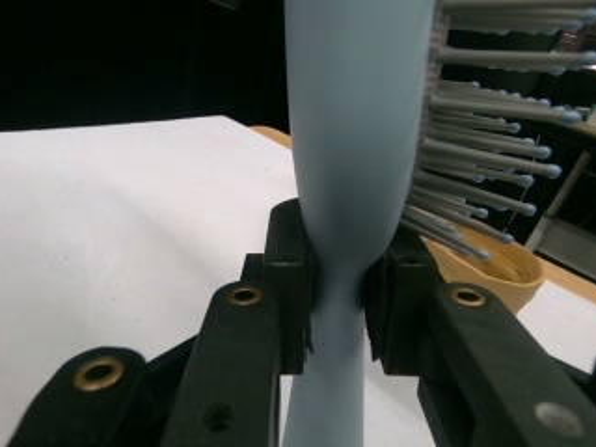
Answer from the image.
Quick one: depth of the surface at (56, 155)?
=> 374 mm, roughly.
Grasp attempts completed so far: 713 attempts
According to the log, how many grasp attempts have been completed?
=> 713 attempts
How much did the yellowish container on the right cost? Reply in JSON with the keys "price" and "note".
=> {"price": null, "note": "The photo can't show what the container cost."}
Which has the lower depth value, the surface at (414, 224) or the surface at (129, 291)?
=> The closer one is the surface at (414, 224).
Give the depth of the bristles located at (485, 121) relative to the camera.
=> Close to 89 mm.
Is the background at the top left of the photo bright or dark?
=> It is very dark, almost black.
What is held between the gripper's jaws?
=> The gripper is holding a pale blue-grey brush by its handle.
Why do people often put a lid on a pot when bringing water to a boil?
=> A lid traps heat and steam, so the water boils faster.
